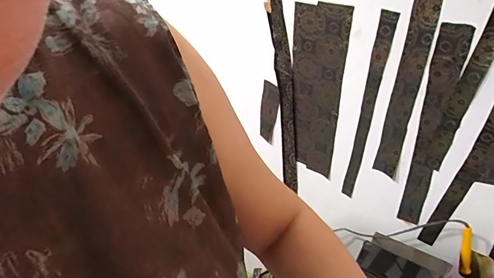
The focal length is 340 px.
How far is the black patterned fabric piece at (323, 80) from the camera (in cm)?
75.0
